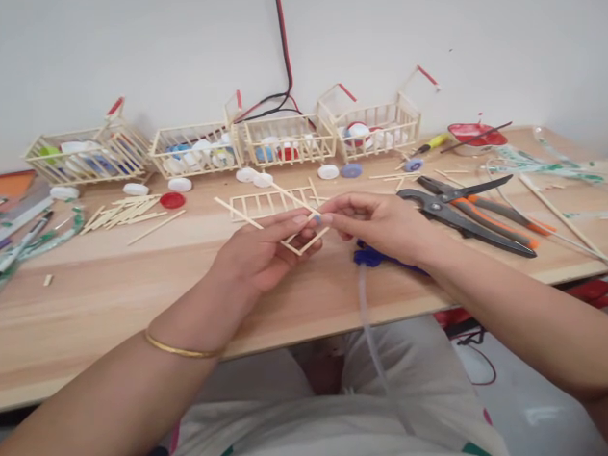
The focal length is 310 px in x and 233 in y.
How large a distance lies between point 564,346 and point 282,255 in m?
0.259

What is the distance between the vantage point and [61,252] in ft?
1.277

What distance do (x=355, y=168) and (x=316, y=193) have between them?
0.085 metres

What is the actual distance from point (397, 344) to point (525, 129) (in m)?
0.579

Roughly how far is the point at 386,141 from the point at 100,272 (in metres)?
0.443

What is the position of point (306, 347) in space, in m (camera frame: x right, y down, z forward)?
(0.009, 0.486, 1.016)

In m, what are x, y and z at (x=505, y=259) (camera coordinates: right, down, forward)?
(0.253, 0.051, 0.386)

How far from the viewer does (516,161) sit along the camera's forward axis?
20.40 inches

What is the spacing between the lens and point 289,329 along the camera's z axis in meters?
0.325

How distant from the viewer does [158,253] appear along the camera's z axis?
38.6cm

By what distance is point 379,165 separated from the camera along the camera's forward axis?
513mm

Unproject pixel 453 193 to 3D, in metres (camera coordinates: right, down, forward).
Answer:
(0.214, -0.067, 0.427)

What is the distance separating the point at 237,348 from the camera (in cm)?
31.4

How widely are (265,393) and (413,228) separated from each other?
0.399m

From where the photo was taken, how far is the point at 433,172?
0.497 m

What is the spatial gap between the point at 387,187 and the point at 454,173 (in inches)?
5.13

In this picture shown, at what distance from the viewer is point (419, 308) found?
1.110 ft

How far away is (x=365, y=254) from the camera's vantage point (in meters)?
0.361
